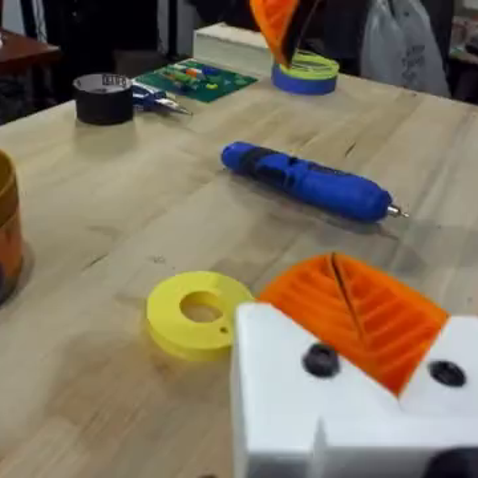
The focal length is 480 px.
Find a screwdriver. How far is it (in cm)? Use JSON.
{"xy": [310, 179], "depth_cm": 53.2}
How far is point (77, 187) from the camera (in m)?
0.56
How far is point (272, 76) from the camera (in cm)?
91.9
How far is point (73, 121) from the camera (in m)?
0.72
